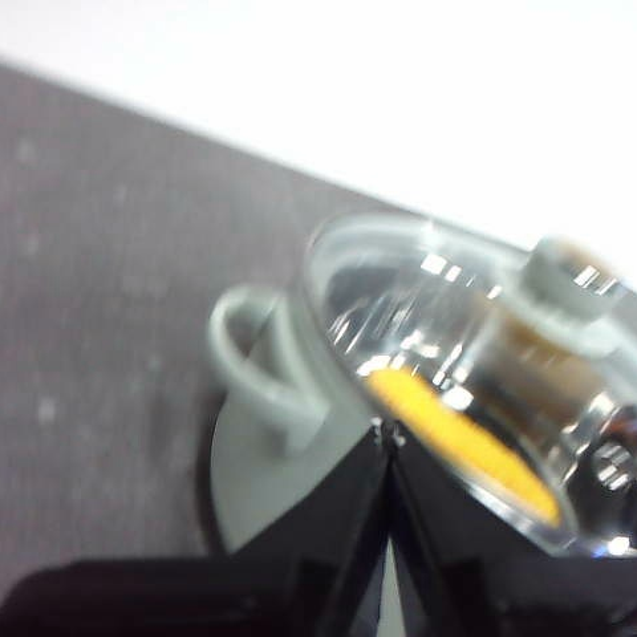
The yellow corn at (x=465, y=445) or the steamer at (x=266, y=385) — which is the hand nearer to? steamer
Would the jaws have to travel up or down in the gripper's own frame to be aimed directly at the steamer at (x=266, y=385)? down
